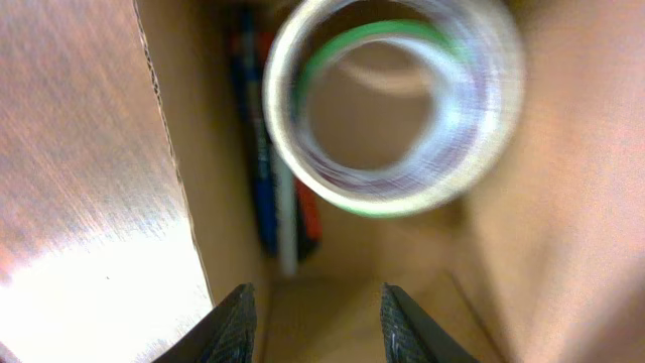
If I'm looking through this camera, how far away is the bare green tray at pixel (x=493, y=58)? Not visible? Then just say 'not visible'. not visible
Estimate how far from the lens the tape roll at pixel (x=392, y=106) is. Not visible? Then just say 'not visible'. About 19.8 centimetres from the camera.
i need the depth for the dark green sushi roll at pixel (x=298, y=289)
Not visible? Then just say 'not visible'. not visible
